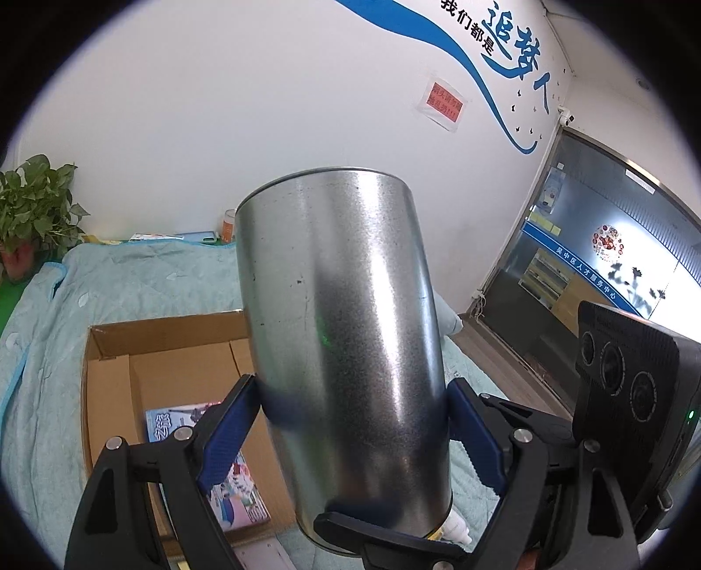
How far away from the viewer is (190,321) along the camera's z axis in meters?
0.387

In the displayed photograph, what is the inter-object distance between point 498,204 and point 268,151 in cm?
162.5

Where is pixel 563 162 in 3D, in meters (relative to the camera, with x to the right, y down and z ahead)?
(1.821, -1.206, 1.539)

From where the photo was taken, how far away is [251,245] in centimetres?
9.2

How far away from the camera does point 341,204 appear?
8.5 centimetres

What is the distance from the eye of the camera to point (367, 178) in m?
0.089

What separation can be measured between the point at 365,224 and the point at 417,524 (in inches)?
4.58

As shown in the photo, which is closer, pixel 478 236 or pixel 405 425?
pixel 405 425

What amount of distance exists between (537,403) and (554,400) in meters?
0.213

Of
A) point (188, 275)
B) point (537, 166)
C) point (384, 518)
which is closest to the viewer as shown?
point (384, 518)

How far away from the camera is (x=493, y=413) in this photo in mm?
78

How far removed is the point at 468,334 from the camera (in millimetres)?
2331

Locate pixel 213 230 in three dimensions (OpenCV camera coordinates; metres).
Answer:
(-0.458, -0.240, 0.784)

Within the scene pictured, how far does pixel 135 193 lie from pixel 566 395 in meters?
3.046

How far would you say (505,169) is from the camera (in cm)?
142.9

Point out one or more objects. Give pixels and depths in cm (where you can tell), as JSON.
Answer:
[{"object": "colourful booklet", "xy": [246, 482], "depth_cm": 25.7}, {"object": "large bare metal can", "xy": [346, 333], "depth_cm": 8.2}, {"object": "teal quilt", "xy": [145, 276], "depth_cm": 51.6}, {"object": "plant", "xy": [35, 211]}, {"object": "open cardboard box", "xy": [110, 372]}]

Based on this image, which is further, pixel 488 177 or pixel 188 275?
pixel 488 177

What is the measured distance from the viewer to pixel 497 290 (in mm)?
2296
